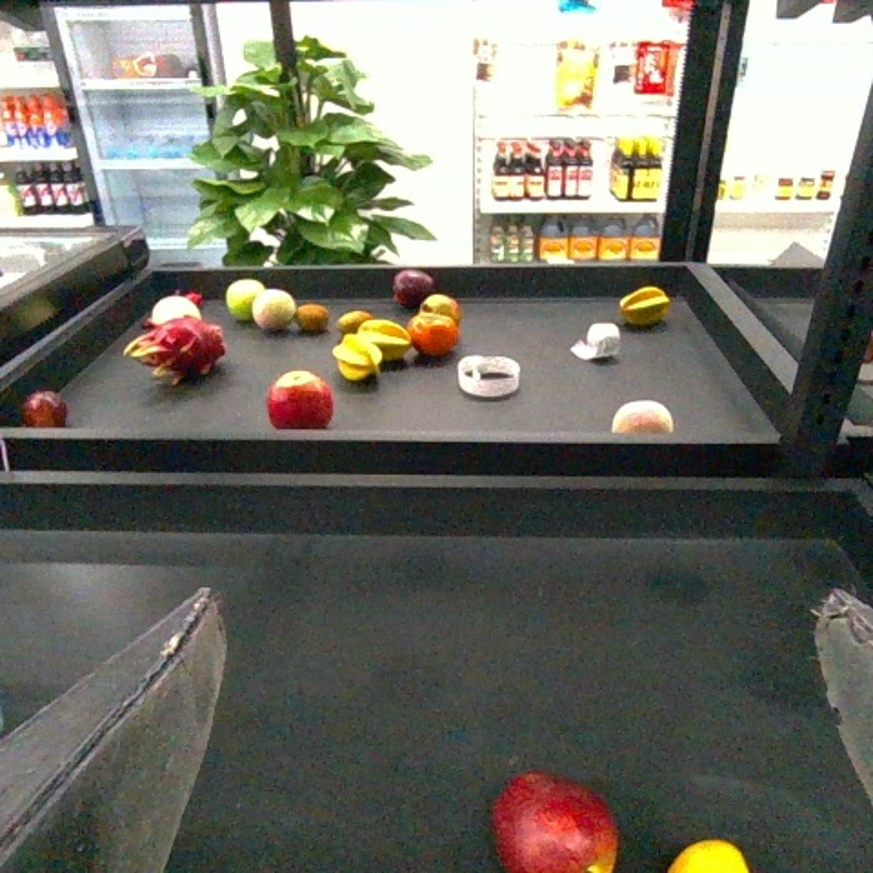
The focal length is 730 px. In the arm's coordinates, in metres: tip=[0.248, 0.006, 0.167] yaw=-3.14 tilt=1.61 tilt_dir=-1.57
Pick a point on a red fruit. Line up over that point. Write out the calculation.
Red fruit: pixel (555, 826)
Spot straight below the gripper: below the image
Offset right in the image ≈ 0.054 m
Offset up in the image ≈ 0.224 m
Image right, in the arm's axes = (cos(yaw), sin(yaw)) = (cos(-3.14), sin(-3.14)) = (-1.000, -0.002)
Image up, in the arm's axes = (-sin(yaw), cos(yaw)) = (0.002, -1.000)
Move = offset right × image right + offset up × image up = 0.054 × (-1.000, -0.002) + 0.224 × (0.002, -1.000) = (-0.054, -0.224) m
Target = tip + move = (0.248, 0.006) + (-0.054, -0.224) = (0.194, -0.218) m
Distance to move = √((-0.054)² + (-0.224)²) = 0.230 m
Lined up before the move (within 0.02 m)? 0.230 ≥ 0.02, so no
